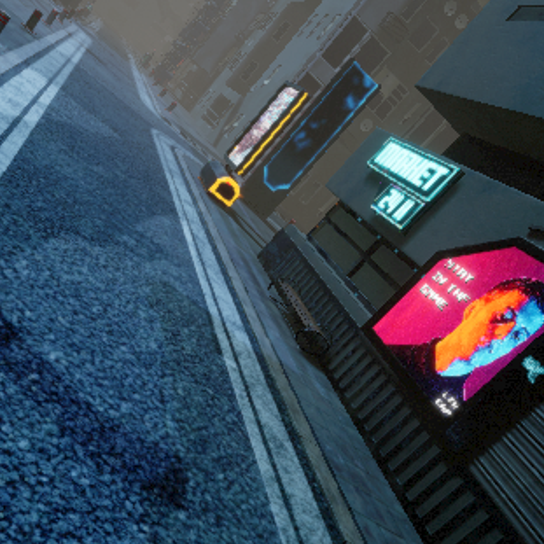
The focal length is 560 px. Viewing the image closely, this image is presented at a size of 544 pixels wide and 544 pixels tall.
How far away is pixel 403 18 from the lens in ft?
85.7

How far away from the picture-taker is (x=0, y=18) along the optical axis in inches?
384

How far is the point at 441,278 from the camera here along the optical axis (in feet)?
25.2

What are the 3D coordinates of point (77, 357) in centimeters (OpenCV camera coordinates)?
(-136, 60, 375)

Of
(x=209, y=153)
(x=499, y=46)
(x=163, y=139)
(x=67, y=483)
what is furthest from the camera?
(x=209, y=153)

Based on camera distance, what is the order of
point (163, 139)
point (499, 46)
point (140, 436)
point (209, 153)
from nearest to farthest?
point (140, 436) → point (499, 46) → point (163, 139) → point (209, 153)

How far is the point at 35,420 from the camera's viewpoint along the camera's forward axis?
9.62ft

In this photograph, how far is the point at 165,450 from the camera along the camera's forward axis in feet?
12.0

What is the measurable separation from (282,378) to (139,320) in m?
2.28

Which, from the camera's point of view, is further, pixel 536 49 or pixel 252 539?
pixel 536 49

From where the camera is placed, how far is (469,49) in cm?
1047

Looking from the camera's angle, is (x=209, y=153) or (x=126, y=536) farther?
(x=209, y=153)

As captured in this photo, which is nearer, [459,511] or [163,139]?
[459,511]

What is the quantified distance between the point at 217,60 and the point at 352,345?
36365mm

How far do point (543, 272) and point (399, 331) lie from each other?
1.86 meters

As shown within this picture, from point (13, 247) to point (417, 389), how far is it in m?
4.75

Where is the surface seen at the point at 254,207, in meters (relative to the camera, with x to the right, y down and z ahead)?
(-0.67, -2.13, 18.65)

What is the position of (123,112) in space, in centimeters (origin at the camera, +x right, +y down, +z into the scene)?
(-418, -441, 1525)

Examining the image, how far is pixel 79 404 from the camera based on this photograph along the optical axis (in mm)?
3339

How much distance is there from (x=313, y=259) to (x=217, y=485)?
22.2 feet

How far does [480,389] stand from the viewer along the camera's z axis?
20.2 feet

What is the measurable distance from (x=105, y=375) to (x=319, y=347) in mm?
5151

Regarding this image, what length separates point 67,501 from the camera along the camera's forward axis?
8.70ft
